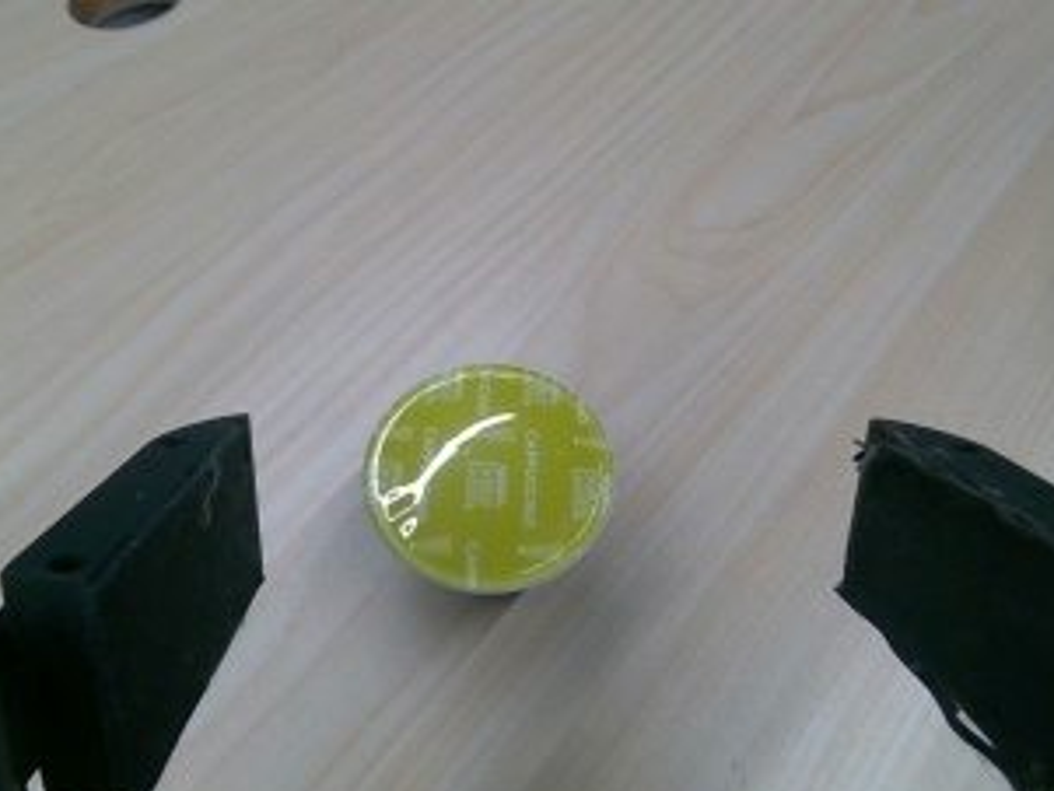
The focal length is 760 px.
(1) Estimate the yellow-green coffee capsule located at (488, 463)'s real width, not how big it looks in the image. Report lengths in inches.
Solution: 2.0 in.
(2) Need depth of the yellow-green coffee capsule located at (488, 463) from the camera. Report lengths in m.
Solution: 0.159 m.
